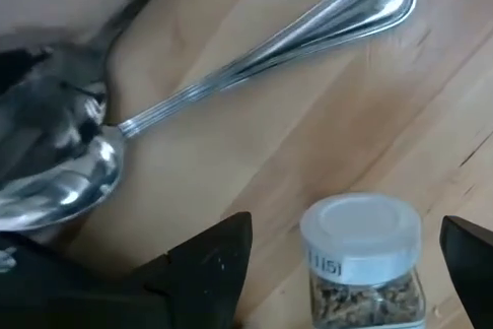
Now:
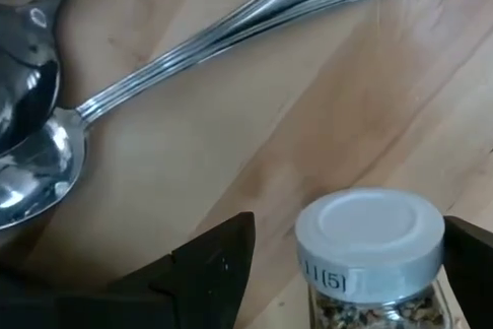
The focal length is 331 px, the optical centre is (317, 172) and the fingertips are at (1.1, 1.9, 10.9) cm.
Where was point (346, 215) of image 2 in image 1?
[341, 216]
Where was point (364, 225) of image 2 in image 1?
[355, 224]
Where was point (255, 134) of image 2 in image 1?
[265, 147]
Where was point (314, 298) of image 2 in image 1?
[315, 282]
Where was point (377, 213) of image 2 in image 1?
[366, 215]
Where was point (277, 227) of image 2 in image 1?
[282, 225]
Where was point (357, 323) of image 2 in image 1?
[349, 303]
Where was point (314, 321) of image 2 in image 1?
[314, 301]
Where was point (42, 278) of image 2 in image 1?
[79, 263]
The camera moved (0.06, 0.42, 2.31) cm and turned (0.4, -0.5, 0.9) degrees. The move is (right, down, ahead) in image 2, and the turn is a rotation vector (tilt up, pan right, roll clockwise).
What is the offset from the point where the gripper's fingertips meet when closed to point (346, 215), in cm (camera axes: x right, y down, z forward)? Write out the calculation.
Same point in image 1: (341, 216)
Lens distortion: small
With the camera's turn undone = (341, 216) rotated by (-0.4, 0.5, -0.9) degrees = (345, 218)
Shift in y = 218 - 215 = 3 px, too small to triangulate
Depth by eye ≈ 10.1 cm
Right of the camera = (x - centre x) * depth / focal length = (346 - 317) * 10.1 / 331 = 0.9 cm
Down from the camera = (y - centre y) * depth / focal length = (215 - 172) * 10.1 / 331 = 1.3 cm
Offset = (right, down, depth) - fingertips = (0.9, 1.3, 10.1) - (1.1, 1.9, 10.9) = (-0.2, -0.6, -0.8) cm
Between the fingers? yes
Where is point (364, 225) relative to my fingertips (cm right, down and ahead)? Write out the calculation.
Same point in image 1: (355, 224)
Lens distortion: small
With the camera's turn undone = (355, 224) rotated by (-0.4, 0.5, -0.9) degrees = (359, 226)
Shift in x = 359 - 364 = -5 px, too small to triangulate
Depth by eye ≈ 9.7 cm
Right of the camera = (x - centre x) * depth / focal length = (364 - 317) * 9.7 / 331 = 1.4 cm
Down from the camera = (y - centre y) * depth / focal length = (225 - 172) * 9.7 / 331 = 1.6 cm
Offset = (right, down, depth) - fingertips = (1.4, 1.6, 9.7) - (1.1, 1.9, 10.9) = (0.3, -0.3, -1.2) cm
Between the fingers? yes
